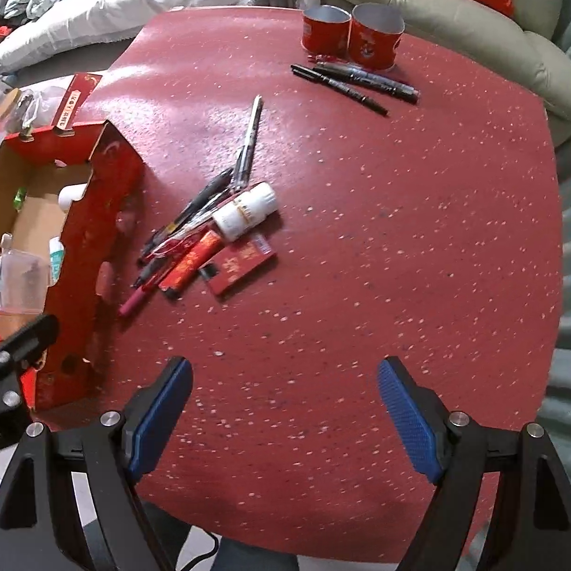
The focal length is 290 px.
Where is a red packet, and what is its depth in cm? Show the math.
Pixel: (241, 264)
Endpoints: (208, 285), (266, 239)
Span in the image = √((266 - 208)² + (285 - 239)²) = 74 px
Physical span ≈ 6.8 cm
Distance from the camera = focal length × physical span / span in the image = 290 × 6.8 / 74 = 26.6 cm
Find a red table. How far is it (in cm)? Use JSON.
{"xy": [422, 243], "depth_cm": 26.8}
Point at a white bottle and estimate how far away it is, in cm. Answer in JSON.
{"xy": [245, 210], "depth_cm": 24.8}
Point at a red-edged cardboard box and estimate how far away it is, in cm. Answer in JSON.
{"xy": [113, 206], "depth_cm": 26.2}
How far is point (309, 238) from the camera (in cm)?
27.4
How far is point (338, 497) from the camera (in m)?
0.237
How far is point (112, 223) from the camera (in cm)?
26.8
